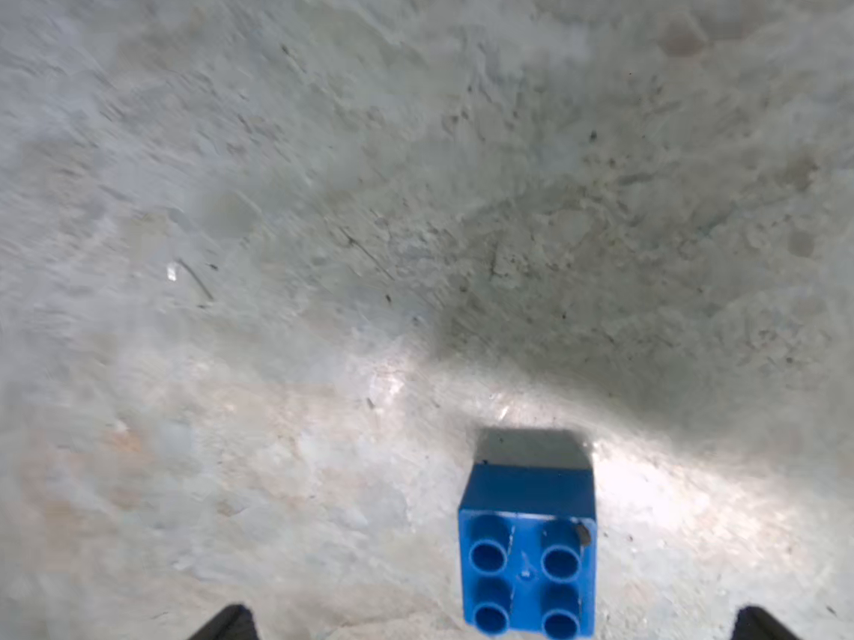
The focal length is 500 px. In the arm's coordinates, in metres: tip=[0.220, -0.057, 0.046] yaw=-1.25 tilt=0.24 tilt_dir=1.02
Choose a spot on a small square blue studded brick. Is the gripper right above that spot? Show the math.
Small square blue studded brick: at (528, 564)
Going straight down, the gripper lands at: (504, 556)
Error right in the picture ≈ 0.005 m
Error up in the picture ≈ -0.004 m
Picture right, in the arm's axes = (cos(yaw), sin(yaw)) = (cos(-1.25), sin(-1.25)) = (0.315, -0.949)
Picture up, in the arm's axes = (-sin(yaw), cos(yaw)) = (0.949, 0.315)
Move = error right * picture right + error up * picture up = 0.005 * (0.315, -0.949) + (-0.004) * (0.949, 0.315) = (-0.002, -0.006) m
Target = tip + move = (0.220, -0.057) + (-0.002, -0.006) = (0.218, -0.063) m
Distance to move = sqrt((-0.002)^2 + (-0.006)^2) = 0.006 m
Lined up (within 0.02 m)? 0.006 < 0.02, so yes
